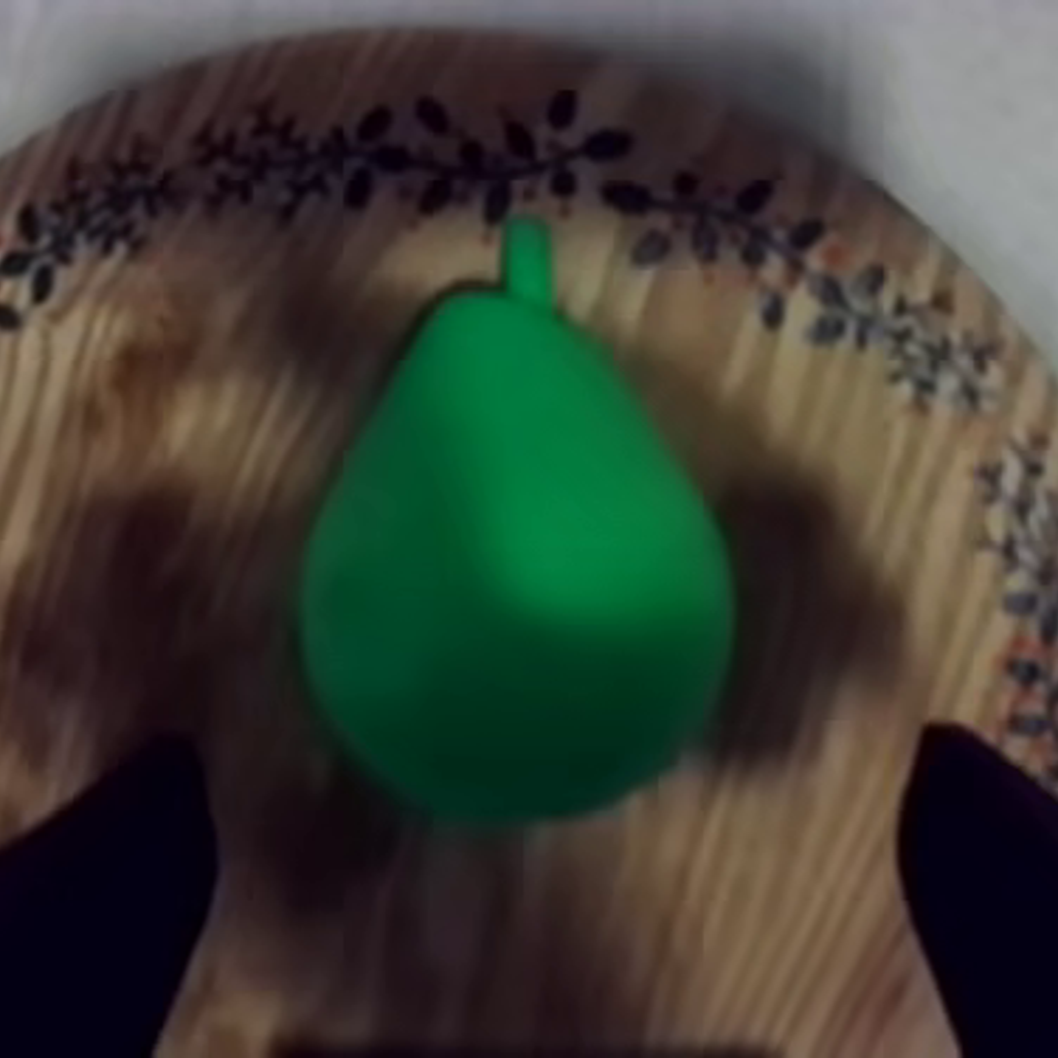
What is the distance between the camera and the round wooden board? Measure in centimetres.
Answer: 18.3 cm
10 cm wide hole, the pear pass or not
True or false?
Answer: true
